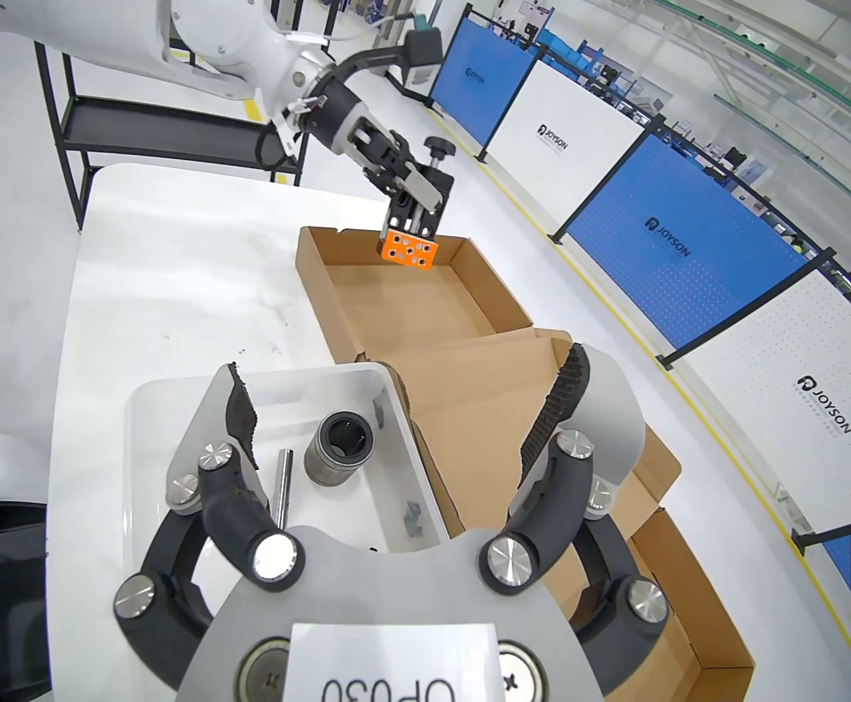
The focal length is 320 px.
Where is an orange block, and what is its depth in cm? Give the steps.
Location: (411, 250)
Edges: (381, 242), (434, 258)
Size in pixels = √((434 - 381)² + (258 - 242)²) = 55 px
Actual size ≈ 6.3 cm
Distance = focal length · actual size / size in pixels = 320 · 6.3 / 55 = 36.7 cm
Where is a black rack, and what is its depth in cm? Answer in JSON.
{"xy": [160, 132], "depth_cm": 105.5}
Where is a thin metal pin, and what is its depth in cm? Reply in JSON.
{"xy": [283, 486], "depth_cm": 29.7}
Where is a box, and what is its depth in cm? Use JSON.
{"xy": [478, 392], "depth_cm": 39.4}
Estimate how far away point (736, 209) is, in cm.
203.6
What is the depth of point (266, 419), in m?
0.316
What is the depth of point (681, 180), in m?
2.261
